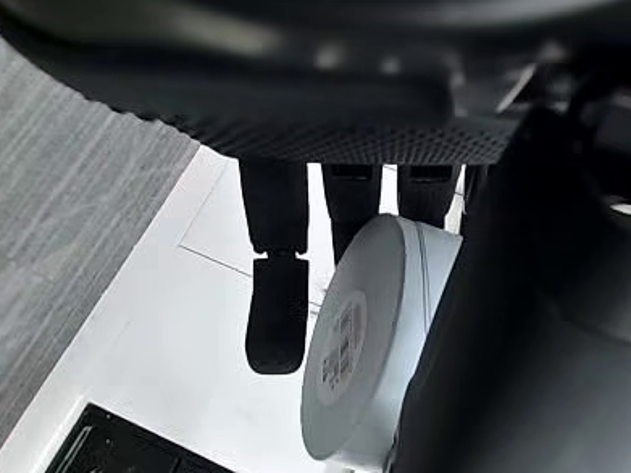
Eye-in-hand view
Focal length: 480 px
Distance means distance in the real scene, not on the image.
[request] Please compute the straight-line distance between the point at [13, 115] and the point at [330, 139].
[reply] Approximately 40.0 inches.
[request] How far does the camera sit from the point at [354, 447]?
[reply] Approximately 3.5 inches.
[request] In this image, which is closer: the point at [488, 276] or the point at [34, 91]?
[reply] The point at [488, 276].
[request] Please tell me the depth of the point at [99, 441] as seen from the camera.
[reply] Approximately 41.8 inches.
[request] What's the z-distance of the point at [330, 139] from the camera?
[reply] Approximately 2.7 inches.
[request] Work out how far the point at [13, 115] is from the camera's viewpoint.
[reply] Approximately 36.8 inches.
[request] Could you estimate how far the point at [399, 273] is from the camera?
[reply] Approximately 3.7 inches.
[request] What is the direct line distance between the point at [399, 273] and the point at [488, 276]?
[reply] Approximately 1.8 inches.
